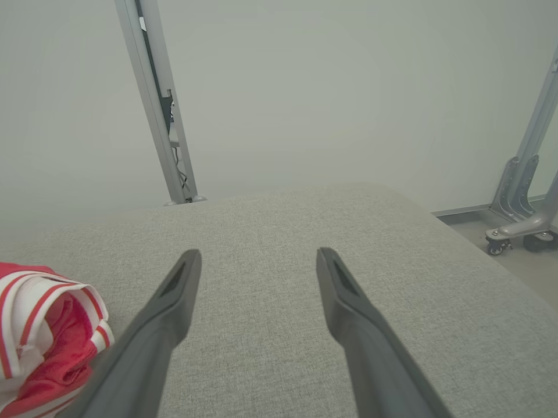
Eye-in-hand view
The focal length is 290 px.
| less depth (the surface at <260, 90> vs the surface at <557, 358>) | the surface at <557, 358> |
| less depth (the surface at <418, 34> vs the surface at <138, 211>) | the surface at <138, 211> |
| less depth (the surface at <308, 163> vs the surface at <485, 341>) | the surface at <485, 341> |
